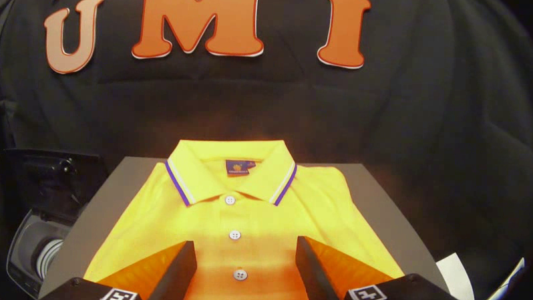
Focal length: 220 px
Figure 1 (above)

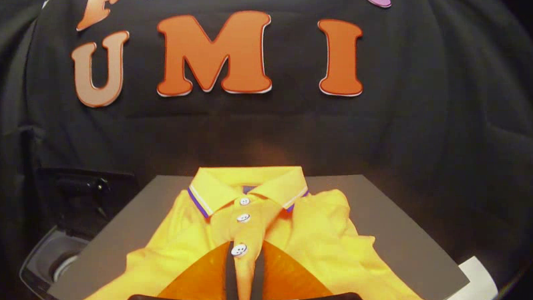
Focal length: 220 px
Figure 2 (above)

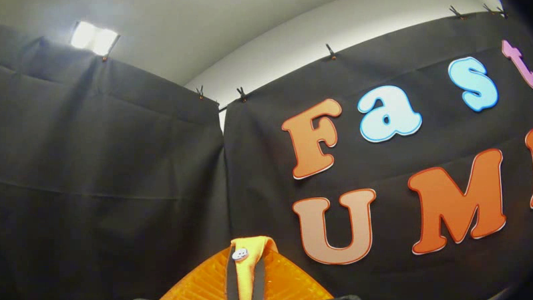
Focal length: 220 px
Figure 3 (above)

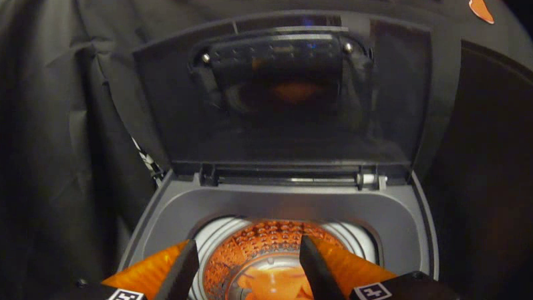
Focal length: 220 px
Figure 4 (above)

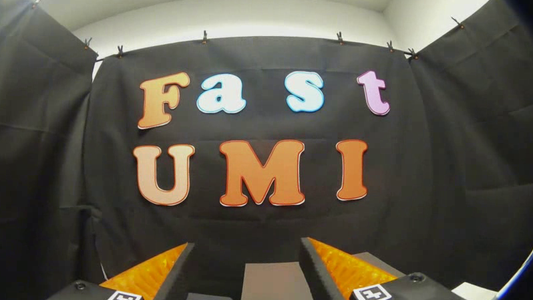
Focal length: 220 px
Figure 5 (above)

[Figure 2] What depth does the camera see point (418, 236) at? 214 mm
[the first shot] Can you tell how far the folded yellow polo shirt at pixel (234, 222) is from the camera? 202 mm
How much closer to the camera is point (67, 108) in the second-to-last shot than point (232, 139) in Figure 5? 592 mm
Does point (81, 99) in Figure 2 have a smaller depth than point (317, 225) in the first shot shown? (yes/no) no
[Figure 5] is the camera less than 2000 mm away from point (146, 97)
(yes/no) yes
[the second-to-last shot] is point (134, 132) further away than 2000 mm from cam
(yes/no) no
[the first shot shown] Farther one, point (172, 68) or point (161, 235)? point (172, 68)
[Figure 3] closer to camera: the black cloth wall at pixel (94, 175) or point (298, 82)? the black cloth wall at pixel (94, 175)
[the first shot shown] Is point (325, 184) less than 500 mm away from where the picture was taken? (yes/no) yes
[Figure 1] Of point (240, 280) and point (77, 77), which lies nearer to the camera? point (240, 280)
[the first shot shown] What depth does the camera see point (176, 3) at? 452 mm
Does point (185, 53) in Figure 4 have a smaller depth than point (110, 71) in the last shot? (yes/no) yes
